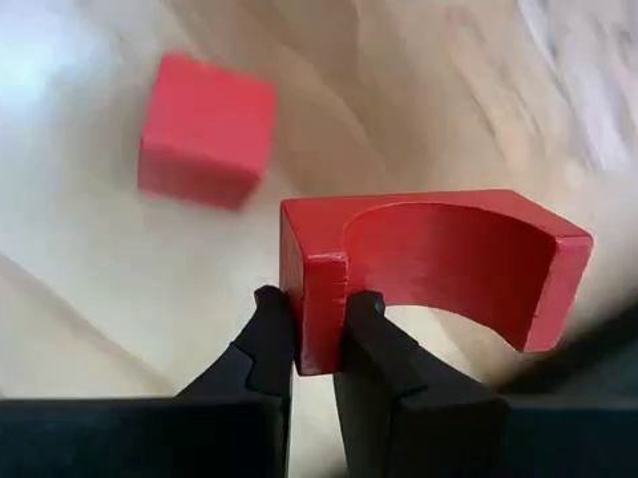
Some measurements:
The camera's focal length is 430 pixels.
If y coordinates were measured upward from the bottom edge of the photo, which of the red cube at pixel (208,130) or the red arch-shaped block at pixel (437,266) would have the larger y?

the red cube

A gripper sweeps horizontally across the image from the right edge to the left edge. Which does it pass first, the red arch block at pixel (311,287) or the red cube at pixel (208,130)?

the red arch block

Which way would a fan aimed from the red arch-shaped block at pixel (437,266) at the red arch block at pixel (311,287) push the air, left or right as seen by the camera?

left

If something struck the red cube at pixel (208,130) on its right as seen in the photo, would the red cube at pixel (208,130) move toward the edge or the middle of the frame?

the edge

